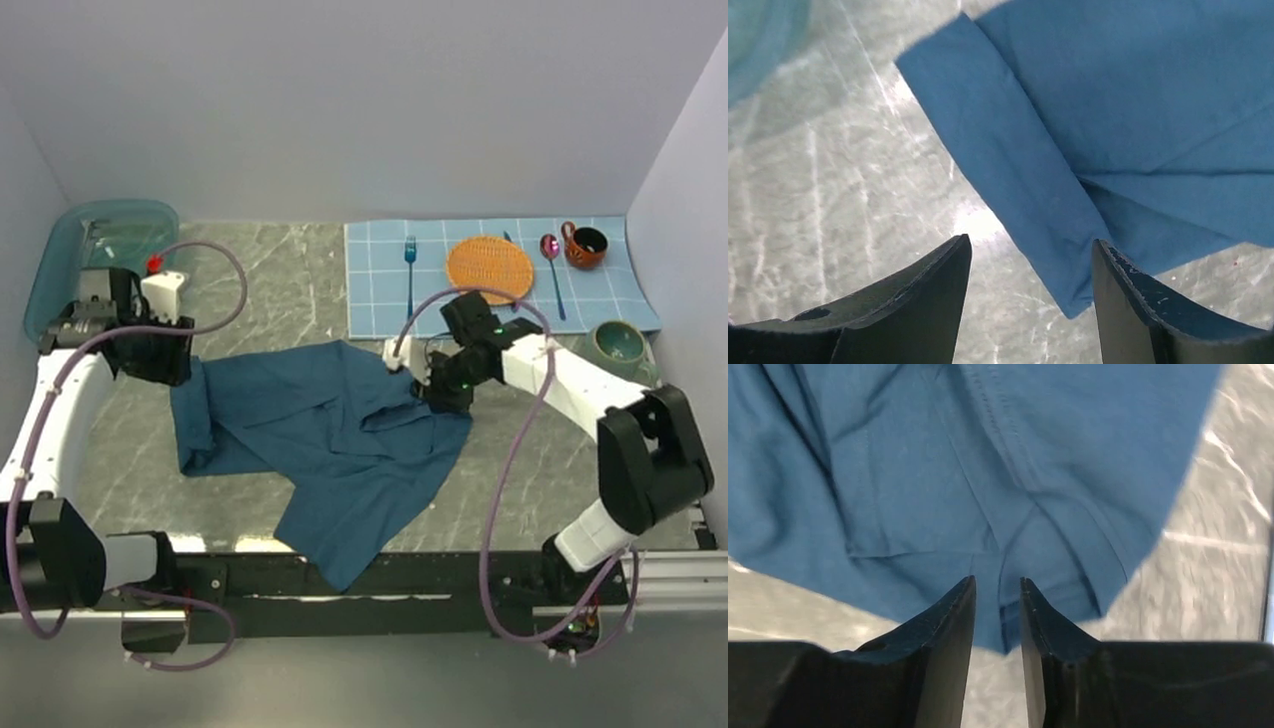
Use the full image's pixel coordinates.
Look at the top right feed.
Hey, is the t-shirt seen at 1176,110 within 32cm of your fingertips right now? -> yes
